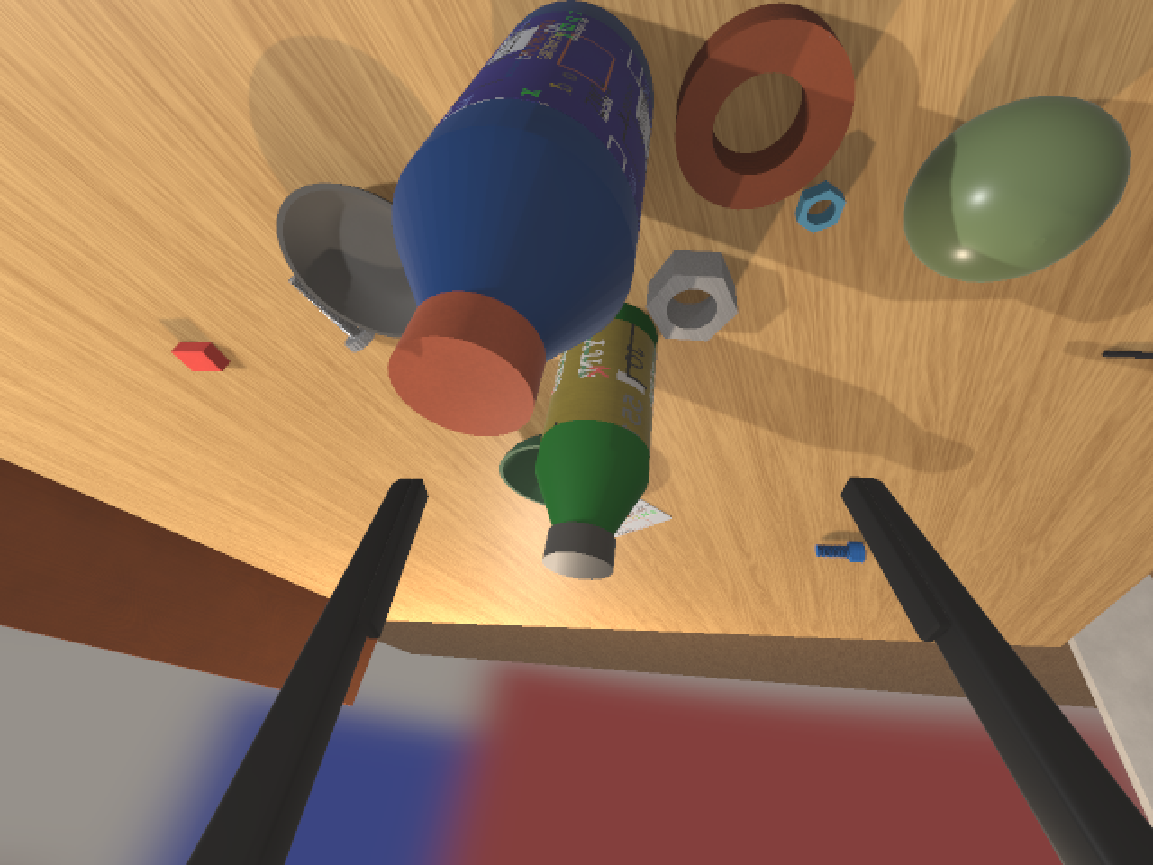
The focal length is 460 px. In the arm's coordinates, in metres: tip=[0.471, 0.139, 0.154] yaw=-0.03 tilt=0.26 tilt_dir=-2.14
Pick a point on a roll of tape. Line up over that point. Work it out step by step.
Roll of tape: pixel (741, 58)
Going straight down, the gripper lands at: (659, 170)
Gap right in the image ≈ 0.023 m
Gap up in the image ≈ 0.043 m
Image right, in the arm's axes = (cos(yaw), sin(yaw)) = (cos(-0.03), sin(-0.03)) = (1.000, -0.030)
Image up, in the arm's axes = (-sin(yaw), cos(yaw)) = (0.030, 1.000)
Move = gap right × image right + gap up × image up = 0.023 × (1.000, -0.030) + 0.043 × (0.030, 1.000) = (0.024, 0.042) m
Target = tip + move = (0.471, 0.139) + (0.024, 0.042) = (0.495, 0.181) m
Distance to move = √(0.024² + 0.042²) = 0.048 m
Lined up already (within 0.02 m)? 0.048 ≥ 0.02, so no
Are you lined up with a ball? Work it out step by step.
Ball: pixel (1016, 188)
Going straight down, the gripper lands at: (659, 170)
Gap right in the image ≈ 0.106 m
Gap up in the image ≈ 0.021 m (as if seen from straight overhead; perspective puts the point's pixel below the landing spot)
Image right, in the arm's axes = (cos(yaw), sin(yaw)) = (cos(-0.03), sin(-0.03)) = (1.000, -0.030)
Image up, in the arm's axes = (-sin(yaw), cos(yaw)) = (0.030, 1.000)
Move = gap right × image right + gap up × image up = 0.106 × (1.000, -0.030) + 0.021 × (0.030, 1.000) = (0.107, 0.018) m
Target = tip + move = (0.471, 0.139) + (0.107, 0.018) = (0.578, 0.157) m
Distance to move = √(0.107² + 0.018²) = 0.109 m
Lined up (within 0.02 m)? 0.109 ≥ 0.02, so no
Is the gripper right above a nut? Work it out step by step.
Nut: pixel (696, 314)
Going straight down, the gripper lands at: (659, 170)
Gap right in the image ≈ 0.028 m
Gap up in the image ≈ -0.067 m
Image right, in the arm's axes = (cos(yaw), sin(yaw)) = (cos(-0.03), sin(-0.03)) = (1.000, -0.030)
Image up, in the arm's axes = (-sin(yaw), cos(yaw)) = (0.030, 1.000)
Move = gap right × image right + gap up × image up = 0.028 × (1.000, -0.030) + (-0.067) × (0.030, 1.000) = (0.026, -0.068) m
Target = tip + move = (0.471, 0.139) + (0.026, -0.068) = (0.497, 0.071) m
Distance to move = √(0.026² + (-0.068)²) = 0.073 m
Lined up (within 0.02 m)? 0.073 ≥ 0.02, so no
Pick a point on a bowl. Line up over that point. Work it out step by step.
Bowl: pixel (346, 254)
Going straight down, the gripper lands at: (659, 170)
Gap right in the image ≈ -0.163 m
Gap up in the image ≈ -0.048 m
Image right, in the arm's axes = (cos(yaw), sin(yaw)) = (cos(-0.03), sin(-0.03)) = (1.000, -0.030)
Image up, in the arm's axes = (-sin(yaw), cos(yaw)) = (0.030, 1.000)
Move = gap right × image right + gap up × image up = -0.163 × (1.000, -0.030) + (-0.048) × (0.030, 1.000) = (-0.164, -0.043) m
Target = tip + move = (0.471, 0.139) + (-0.164, -0.043) = (0.307, 0.096) m
Distance to move = √((-0.164)² + (-0.043)²) = 0.170 m
Lined up already (within 0.02 m)? 0.170 ≥ 0.02, so no
